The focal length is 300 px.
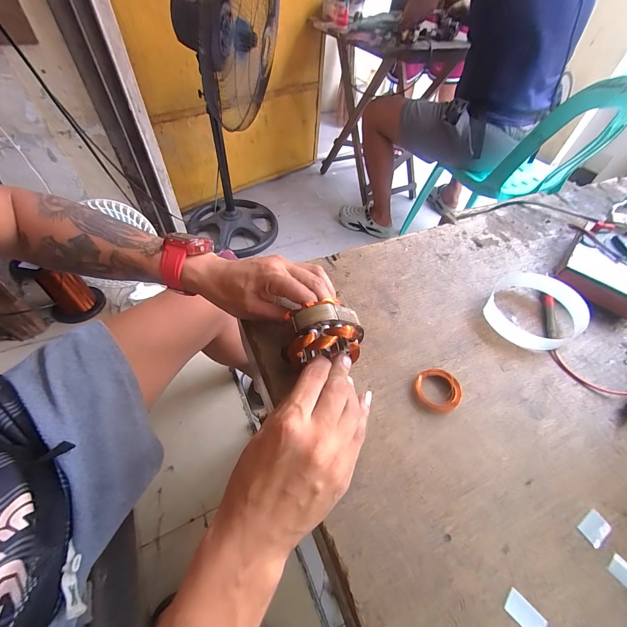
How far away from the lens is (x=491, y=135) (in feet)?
3.194

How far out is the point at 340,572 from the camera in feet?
0.699

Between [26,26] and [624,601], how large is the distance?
118.5cm

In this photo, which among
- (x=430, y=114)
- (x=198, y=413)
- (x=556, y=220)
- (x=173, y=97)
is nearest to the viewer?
(x=556, y=220)

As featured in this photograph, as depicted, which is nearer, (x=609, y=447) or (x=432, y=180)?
(x=609, y=447)

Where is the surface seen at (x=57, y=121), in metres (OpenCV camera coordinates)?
(-0.613, -0.460, 0.710)

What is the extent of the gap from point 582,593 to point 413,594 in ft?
0.405

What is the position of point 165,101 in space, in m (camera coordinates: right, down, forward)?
(-0.597, -0.852, 1.195)

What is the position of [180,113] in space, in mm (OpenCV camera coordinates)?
(-558, -841, 1247)

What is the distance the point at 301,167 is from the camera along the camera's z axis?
1817 mm

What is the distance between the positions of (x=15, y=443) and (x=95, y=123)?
76.9 centimetres

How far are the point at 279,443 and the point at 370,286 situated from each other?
0.791ft

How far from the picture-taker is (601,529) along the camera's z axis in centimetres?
23.3

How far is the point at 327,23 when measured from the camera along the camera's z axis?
127.1 centimetres

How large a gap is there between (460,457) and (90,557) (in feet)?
1.333

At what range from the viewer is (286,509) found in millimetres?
198

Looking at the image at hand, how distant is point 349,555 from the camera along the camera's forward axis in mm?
218

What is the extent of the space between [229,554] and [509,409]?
0.275 metres

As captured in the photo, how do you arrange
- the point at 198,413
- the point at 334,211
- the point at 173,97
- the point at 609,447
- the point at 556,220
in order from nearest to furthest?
the point at 609,447
the point at 556,220
the point at 198,413
the point at 173,97
the point at 334,211

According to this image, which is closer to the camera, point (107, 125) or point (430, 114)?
point (107, 125)

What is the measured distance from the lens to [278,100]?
1.478 m

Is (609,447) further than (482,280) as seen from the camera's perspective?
No

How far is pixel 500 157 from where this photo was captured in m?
0.983
